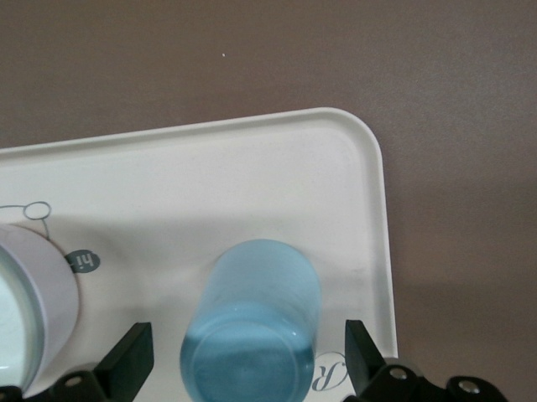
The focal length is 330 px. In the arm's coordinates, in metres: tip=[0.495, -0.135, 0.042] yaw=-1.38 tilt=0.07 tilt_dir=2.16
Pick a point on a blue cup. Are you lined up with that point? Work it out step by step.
Blue cup: pixel (252, 323)
Where the gripper would land: (250, 327)
Offset right in the picture ≈ 0.006 m
Offset up in the picture ≈ 0.020 m
Picture right, in the arm's axes = (cos(yaw), sin(yaw)) = (cos(-1.38), sin(-1.38)) = (0.190, -0.982)
Picture up, in the arm's axes = (-sin(yaw), cos(yaw)) = (0.982, 0.190)
Move = offset right · picture right + offset up · picture up = 0.006 · (0.190, -0.982) + 0.020 · (0.982, 0.190) = (0.021, -0.002) m
New position = tip + move = (0.495, -0.135) + (0.021, -0.002) = (0.516, -0.137) m
Distance to move = √(0.021² + (-0.002)²) = 0.021 m
Lined up (within 0.02 m)? 0.021 ≥ 0.02, so no
